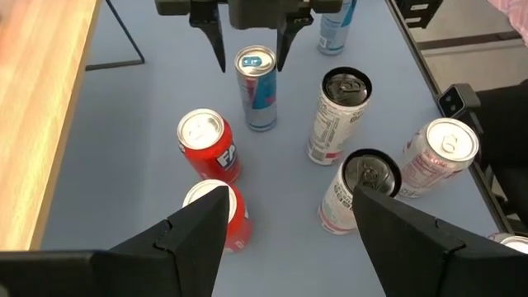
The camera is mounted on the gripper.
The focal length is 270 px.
### To approach the silver lid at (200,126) from its side facing toward the gripper, should you come in from the right or left, in the camera's view? Answer in JSON.
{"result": "right"}

### Dragging the silver can at (440,149) to the left in the image: toward the centre or away from the centre? Answer in JSON.
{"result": "toward the centre"}

### Is the pixel column number of the silver can at (440,149) lower than that of the image's centre column? Answer in JSON.
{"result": "no"}

